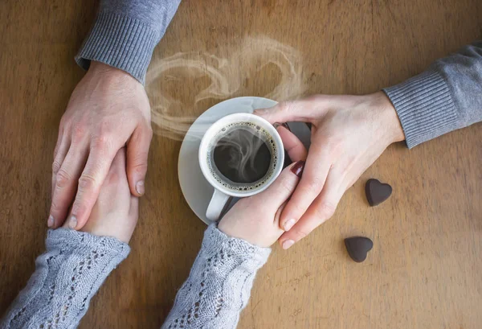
Let me know the depth of the ribbed sweater cuff at pixel <119, 44>. In cm, please. Leave out the unit.
Answer: 67.5
If I'm looking through this camera, how far away is the white saucer? In cm, please. Leave out the unit.
Answer: 66.8
What's the depth to the chocolate heart candy at pixel <358, 248>? In cm, please. Leave out the unit.
Answer: 65.8
What's the straight distance from the ribbed sweater cuff at pixel <119, 44> over to the white saucer at pixel <192, 143>? In cm, please. Leave out the unit.
Answer: 14.1
